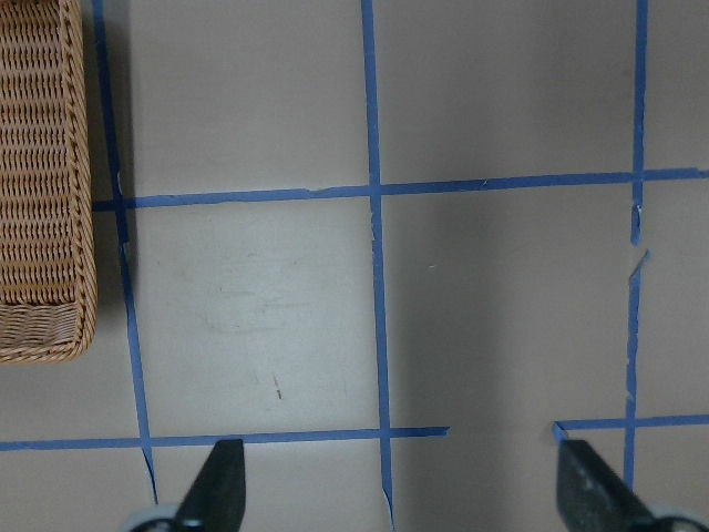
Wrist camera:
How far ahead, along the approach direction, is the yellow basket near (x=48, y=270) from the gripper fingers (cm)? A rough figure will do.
32 centimetres.
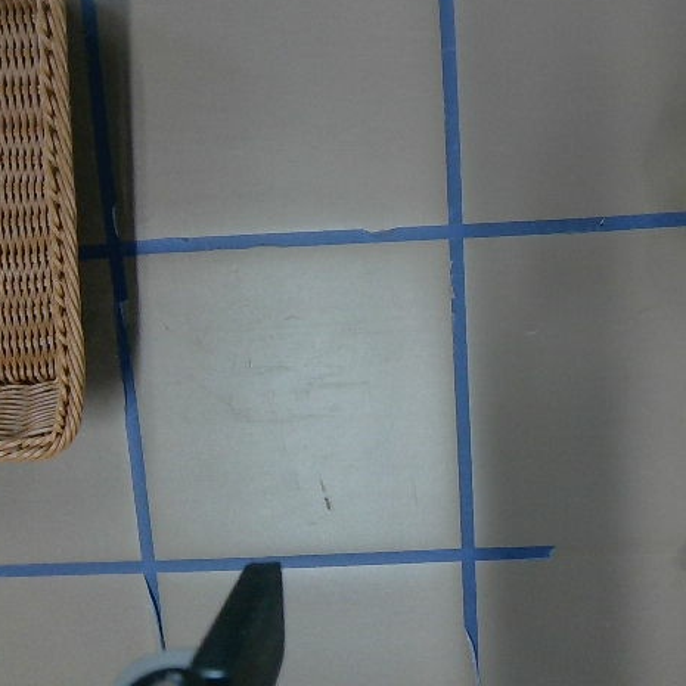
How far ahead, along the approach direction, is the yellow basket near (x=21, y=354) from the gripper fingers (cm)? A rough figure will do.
32 centimetres.
